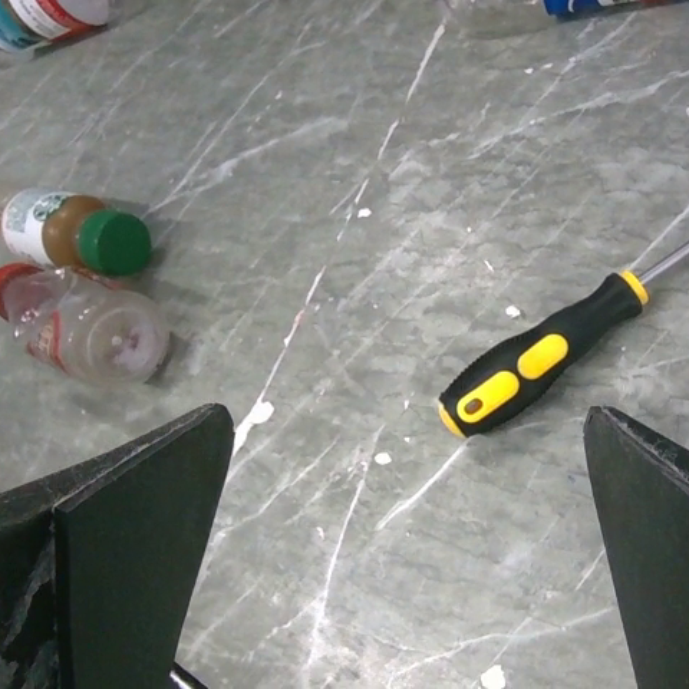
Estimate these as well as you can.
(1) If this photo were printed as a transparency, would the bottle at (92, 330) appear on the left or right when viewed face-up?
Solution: left
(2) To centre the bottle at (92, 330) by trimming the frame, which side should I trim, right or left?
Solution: right
